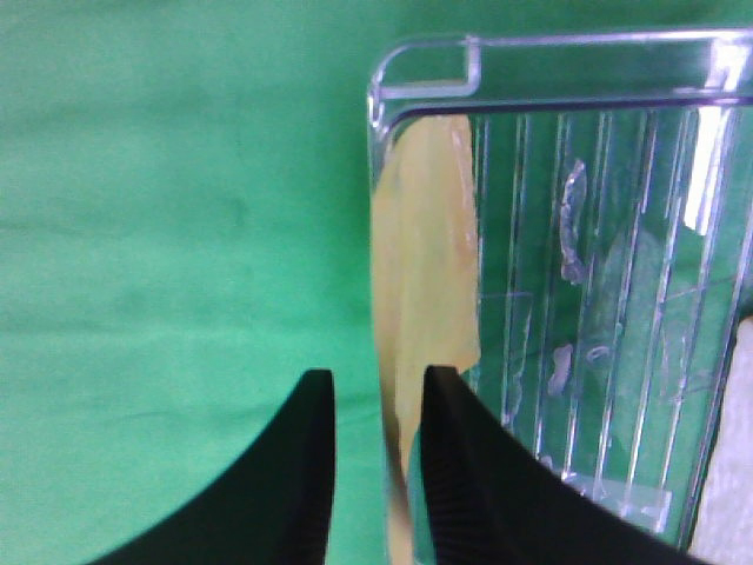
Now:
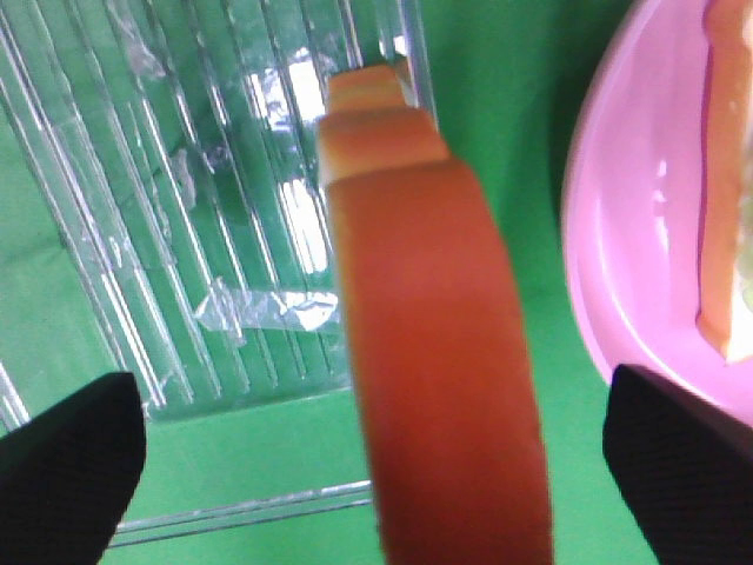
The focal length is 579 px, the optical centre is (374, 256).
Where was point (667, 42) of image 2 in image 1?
out of view
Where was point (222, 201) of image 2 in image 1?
[585, 392]
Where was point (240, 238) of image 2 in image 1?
[587, 429]
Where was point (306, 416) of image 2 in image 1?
out of view
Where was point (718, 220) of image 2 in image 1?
out of view
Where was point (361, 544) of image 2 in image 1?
out of view
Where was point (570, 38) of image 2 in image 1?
out of view
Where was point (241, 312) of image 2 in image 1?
hidden
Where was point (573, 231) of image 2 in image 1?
out of view
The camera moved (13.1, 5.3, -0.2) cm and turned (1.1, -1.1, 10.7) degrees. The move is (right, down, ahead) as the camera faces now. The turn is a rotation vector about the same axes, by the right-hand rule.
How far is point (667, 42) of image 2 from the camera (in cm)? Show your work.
In image 1: out of view, so can't triangulate
Depth ≈ 16.9 cm
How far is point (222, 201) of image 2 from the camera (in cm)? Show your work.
In image 1: (585, 392)
Lens distortion: small
With the camera's turn undone = (585, 392) rotated by (-1.1, 1.1, -10.7) degrees = (621, 362)
Disparity in x = 621 - 222 = 399 px
Pixels from centre = 621 - 374 = 247 px
Depth = (focal length * move right - pixels from centre * move ahead) / disparity = (579 * 13.1 - 247 * (-0.2)) / 399 = (7584.9 - (-49.4)) / 399 = 7634.3 / 399 = 19.1 cm
